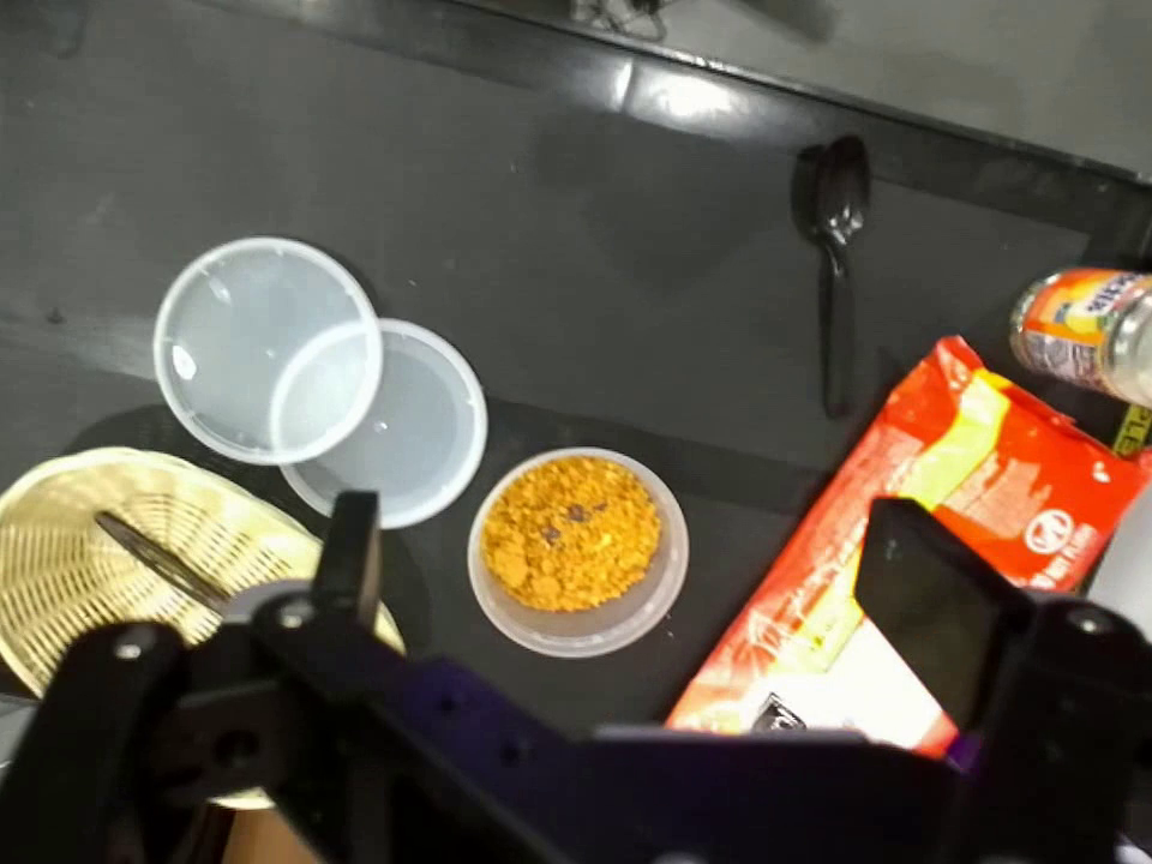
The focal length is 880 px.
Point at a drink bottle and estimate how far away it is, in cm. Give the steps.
Position in the image: (1096, 330)
Endpoints: (1115, 397), (1130, 272)
Size in the image = sqrt((1130 - 1115)^2 + (397 - 272)^2) = 126 px
Actual size: about 6.4 cm
Depth = focal length * actual size / size in the image = 880 * 6.4 / 126 = 44.7 cm
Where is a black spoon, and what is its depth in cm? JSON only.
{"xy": [840, 263], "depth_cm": 47.4}
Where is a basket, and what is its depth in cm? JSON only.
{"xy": [52, 575], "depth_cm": 47.8}
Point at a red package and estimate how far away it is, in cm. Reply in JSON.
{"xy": [809, 600], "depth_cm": 48.5}
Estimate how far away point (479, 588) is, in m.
0.47
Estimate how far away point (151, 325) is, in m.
0.47
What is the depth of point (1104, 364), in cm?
42.9
